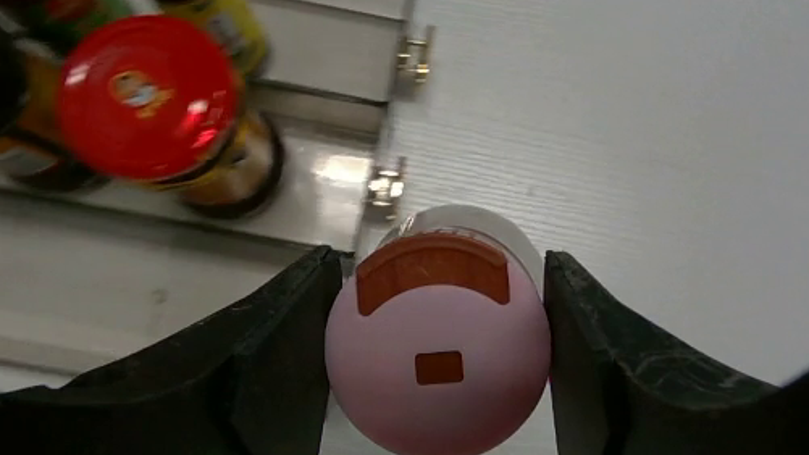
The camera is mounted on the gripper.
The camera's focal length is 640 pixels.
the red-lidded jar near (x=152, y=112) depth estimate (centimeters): 24.2
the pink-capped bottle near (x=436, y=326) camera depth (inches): 5.0
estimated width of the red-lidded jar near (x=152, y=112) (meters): 0.063
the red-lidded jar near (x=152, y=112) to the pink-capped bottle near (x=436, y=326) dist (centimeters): 17.2
